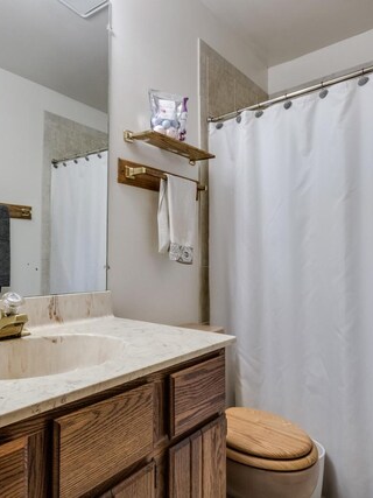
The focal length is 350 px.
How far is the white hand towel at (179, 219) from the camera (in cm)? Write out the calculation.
Edges: (177, 177), (177, 262)
True span: about 35.3 cm
Span in pixels = 262 - 177 = 85 px
Depth = focal length * true span / span in pixels = 350 * 35.3 / 85 = 145.4 cm
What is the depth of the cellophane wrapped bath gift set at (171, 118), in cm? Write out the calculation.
Edges: (150, 90), (185, 140)
True span: about 24.9 cm
Span in pixels = sqrt((185 - 150)^2 + (140 - 90)^2) = 61 px
Depth = focal length * true span / span in pixels = 350 * 24.9 / 61 = 142.9 cm
